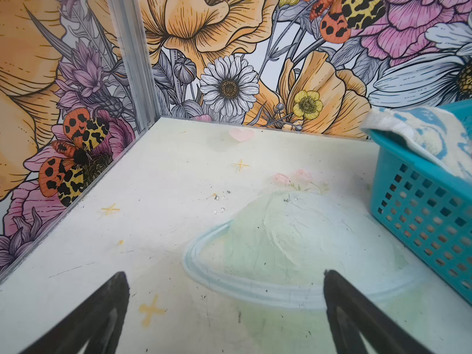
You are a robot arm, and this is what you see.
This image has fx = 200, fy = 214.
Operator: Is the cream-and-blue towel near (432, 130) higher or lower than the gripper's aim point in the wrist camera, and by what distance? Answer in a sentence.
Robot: Move 34 mm up.
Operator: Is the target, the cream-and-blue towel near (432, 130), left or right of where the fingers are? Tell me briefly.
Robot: Right, that's it.
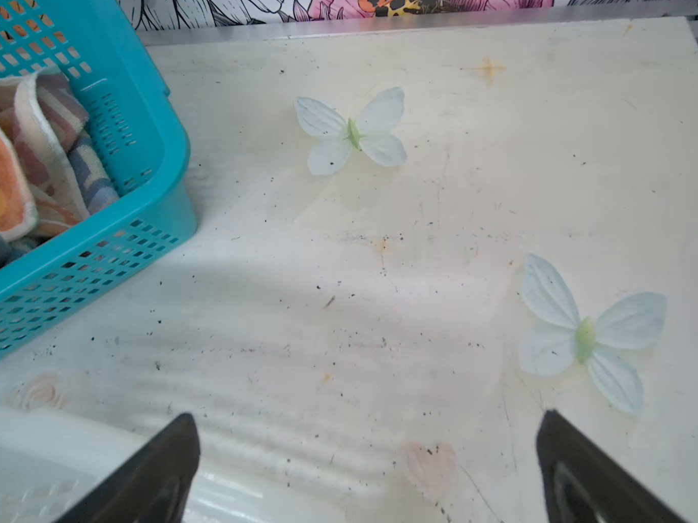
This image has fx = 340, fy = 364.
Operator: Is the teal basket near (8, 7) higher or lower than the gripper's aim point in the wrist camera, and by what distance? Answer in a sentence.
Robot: Move 117 mm up.
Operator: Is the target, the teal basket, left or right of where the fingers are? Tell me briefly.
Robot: Left, that's it.
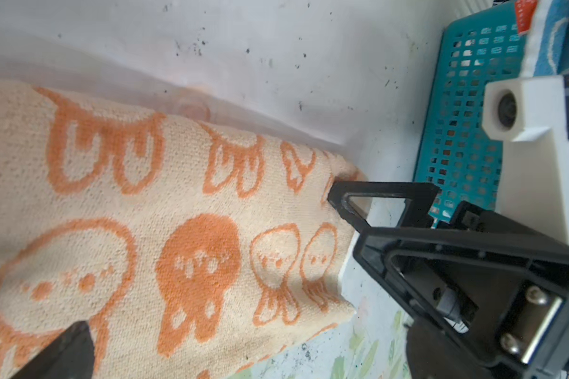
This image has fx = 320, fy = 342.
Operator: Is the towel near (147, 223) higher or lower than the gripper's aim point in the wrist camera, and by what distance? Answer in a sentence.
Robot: Move 6 mm up.
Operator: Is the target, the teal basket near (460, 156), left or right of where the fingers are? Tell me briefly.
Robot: Right, that's it.
